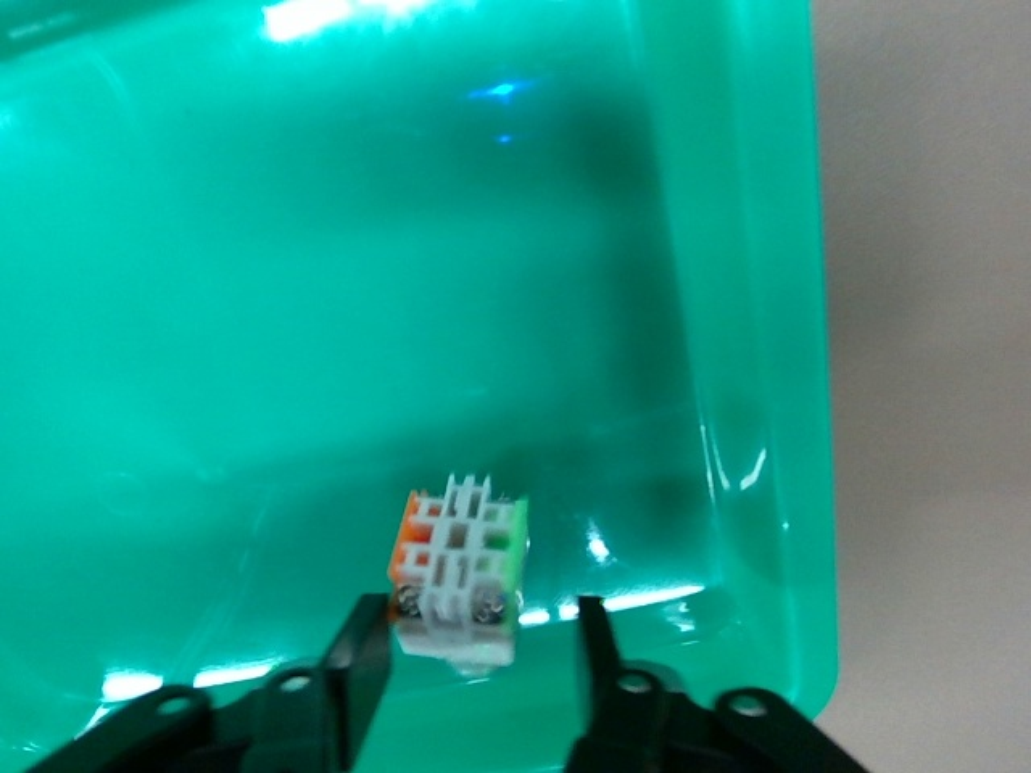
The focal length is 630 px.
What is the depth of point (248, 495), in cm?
19.2
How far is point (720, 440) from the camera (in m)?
0.175
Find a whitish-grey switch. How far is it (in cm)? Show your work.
Position in the image: (463, 556)
Edge pixels: (447, 661), (467, 476)
Span in the image = sqrt((467 - 447)**2 + (661 - 476)**2) = 186 px
Actual span ~ 4.9 cm
Distance from the camera = focal length * actual span / span in the image = 630 * 4.9 / 186 = 16.6 cm
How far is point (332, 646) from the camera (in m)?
0.132
